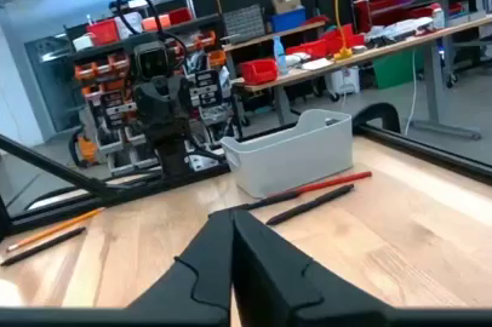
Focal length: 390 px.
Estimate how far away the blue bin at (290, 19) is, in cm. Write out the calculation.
Physical span ≈ 37.3 cm
Edges: (272, 24), (305, 16)
Span in pixels = √((305 - 272)² + (24 - 16)²) = 34 px
Depth = focal length · physical span / span in pixels = 390 · 37.3 / 34 = 427.9 cm
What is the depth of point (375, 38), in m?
2.611
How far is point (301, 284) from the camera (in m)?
0.064
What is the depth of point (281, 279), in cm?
6.6
